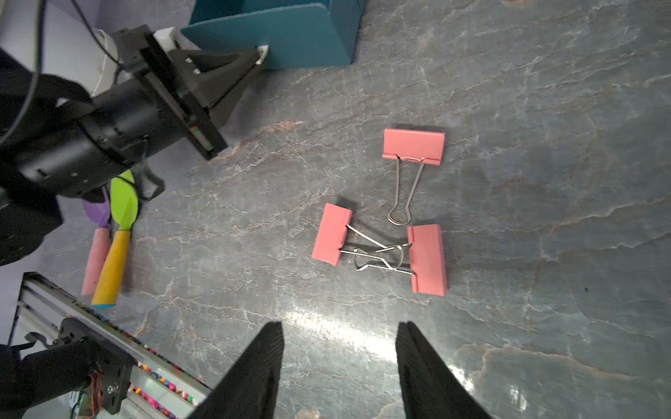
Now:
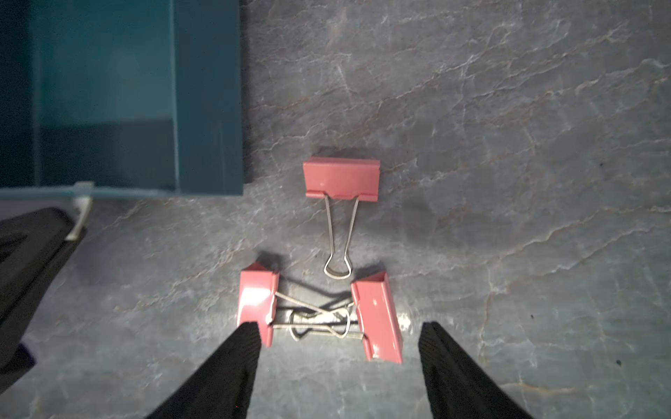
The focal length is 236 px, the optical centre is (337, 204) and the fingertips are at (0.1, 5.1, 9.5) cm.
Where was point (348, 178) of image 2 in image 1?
[417, 143]
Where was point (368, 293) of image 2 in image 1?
[422, 237]
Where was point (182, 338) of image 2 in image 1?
[272, 256]
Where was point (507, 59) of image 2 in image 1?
[571, 59]
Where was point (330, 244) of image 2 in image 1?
[395, 197]
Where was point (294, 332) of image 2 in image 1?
[355, 265]
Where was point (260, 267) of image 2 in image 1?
[338, 206]
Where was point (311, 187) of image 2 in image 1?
[387, 150]
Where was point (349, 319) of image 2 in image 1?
[402, 260]
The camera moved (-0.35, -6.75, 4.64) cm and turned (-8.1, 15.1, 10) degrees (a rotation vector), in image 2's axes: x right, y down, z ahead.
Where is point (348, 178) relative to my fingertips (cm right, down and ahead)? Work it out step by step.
In image 1: (417, 143)
Lens distortion: small
Corrected for the turn = (417, 143) rotated by (8.1, -15.1, -10) degrees = (340, 102)
Parallax in y = 102 - 178 = -76 px
Pixels from centre = 102 - 204 = -102 px
Depth = (focal length * move down - pixels from centre * move ahead) / parallax = (236 * (-6.75) - (-102) * 4.64) / (-76) = (-1593 - (-473.28)) / (-76) = -1119.72 / (-76) = 14.7 cm
Right of the camera = (x - centre x) * depth / focal length = (348 - 337) * 14.7 / 236 = 0.7 cm
Down from the camera = (y - centre y) * depth / focal length = (178 - 204) * 14.7 / 236 = -1.6 cm
From the fingertips = (right, down, depth) - fingertips = (0.7, -1.6, 14.7) - (0.1, 5.1, 9.5) = (0.6, -6.7, 5.2) cm
Between the fingers? no
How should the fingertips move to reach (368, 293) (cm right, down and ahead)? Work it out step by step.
In image 1: (422, 237)
Lens distortion: small
Corrected for the turn = (422, 237) rotated by (8.1, -15.1, -10) degrees = (358, 193)
Parallax in y = 193 - 293 = -100 px
Pixels from centre = 193 - 204 = -11 px
Depth = (focal length * move down - pixels from centre * move ahead) / parallax = (236 * (-6.75) - (-11) * 4.64) / (-100) = (-1593 - (-51.04)) / (-100) = -1541.96 / (-100) = 15.4 cm
Right of the camera ~ 2.1 cm
Down from the camera ~ 5.5 cm
From the fingertips = (right, down, depth) - fingertips = (2.1, 5.5, 15.4) - (0.1, 5.1, 9.5) = (2.0, 0.4, 5.9) cm
Between the fingers? no
